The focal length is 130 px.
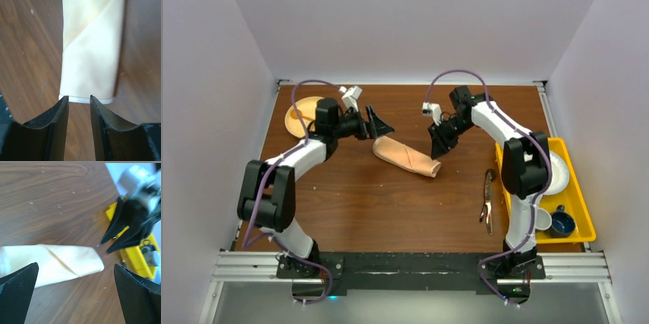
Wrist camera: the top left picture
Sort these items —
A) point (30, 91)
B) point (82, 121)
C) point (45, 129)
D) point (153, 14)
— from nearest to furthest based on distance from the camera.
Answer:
point (45, 129) < point (153, 14) < point (82, 121) < point (30, 91)

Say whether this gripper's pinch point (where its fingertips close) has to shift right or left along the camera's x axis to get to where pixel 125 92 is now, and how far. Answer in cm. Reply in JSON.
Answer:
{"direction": "right", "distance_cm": 7.3}

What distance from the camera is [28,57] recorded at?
0.293 meters

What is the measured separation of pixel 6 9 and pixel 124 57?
276 mm

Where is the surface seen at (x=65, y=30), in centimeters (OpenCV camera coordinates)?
(-2.3, -7.5, 20.0)

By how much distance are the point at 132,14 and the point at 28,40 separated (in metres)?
0.208

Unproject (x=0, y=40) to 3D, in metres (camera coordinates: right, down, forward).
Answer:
(-0.198, -0.098, 0.324)

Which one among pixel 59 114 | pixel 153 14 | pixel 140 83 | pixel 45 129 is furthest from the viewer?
pixel 140 83

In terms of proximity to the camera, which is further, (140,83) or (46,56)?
(46,56)

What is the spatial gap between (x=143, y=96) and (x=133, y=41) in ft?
0.274

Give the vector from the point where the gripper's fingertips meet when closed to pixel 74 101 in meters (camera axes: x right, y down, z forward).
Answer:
(-0.007, 0.011, 0.052)

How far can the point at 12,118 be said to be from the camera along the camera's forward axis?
378mm

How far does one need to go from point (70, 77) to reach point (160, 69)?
12.7 centimetres

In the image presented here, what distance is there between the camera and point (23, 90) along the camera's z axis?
1.070ft

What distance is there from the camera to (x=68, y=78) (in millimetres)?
198

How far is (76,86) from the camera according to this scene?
197mm

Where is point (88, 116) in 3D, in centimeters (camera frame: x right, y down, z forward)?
(1.5, 7.1, 25.5)

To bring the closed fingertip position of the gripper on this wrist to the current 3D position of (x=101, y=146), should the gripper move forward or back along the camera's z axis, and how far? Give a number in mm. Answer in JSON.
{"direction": "back", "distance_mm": 84}

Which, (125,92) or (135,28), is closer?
(135,28)

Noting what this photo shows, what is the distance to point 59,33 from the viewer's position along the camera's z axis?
0.243 metres

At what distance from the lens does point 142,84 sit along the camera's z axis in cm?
19.7

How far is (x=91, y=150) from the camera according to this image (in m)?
0.271

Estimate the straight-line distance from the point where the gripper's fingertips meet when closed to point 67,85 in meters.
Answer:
0.054

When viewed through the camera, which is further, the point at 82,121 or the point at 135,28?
the point at 82,121

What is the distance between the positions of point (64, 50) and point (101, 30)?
6.2 cm

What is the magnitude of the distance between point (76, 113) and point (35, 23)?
0.651ft

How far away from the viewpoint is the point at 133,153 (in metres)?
0.036
